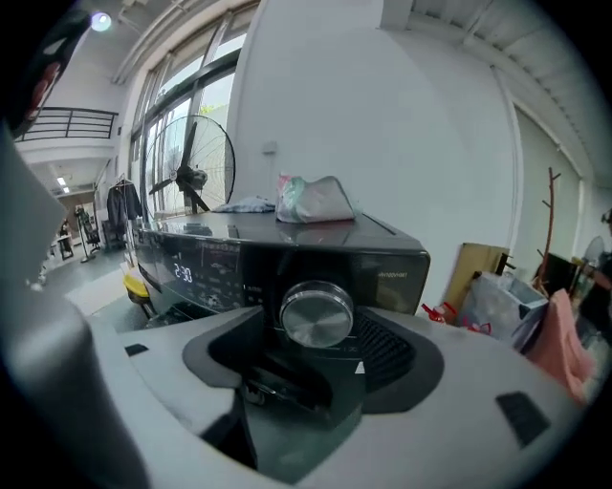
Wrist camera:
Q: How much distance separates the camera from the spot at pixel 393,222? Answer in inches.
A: About 36.0 in
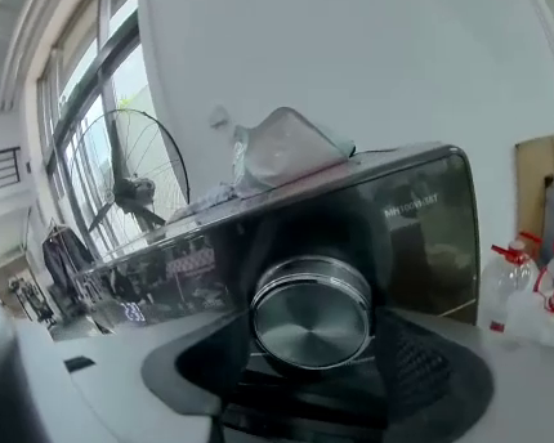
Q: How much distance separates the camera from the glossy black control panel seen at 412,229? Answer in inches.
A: About 3.0 in
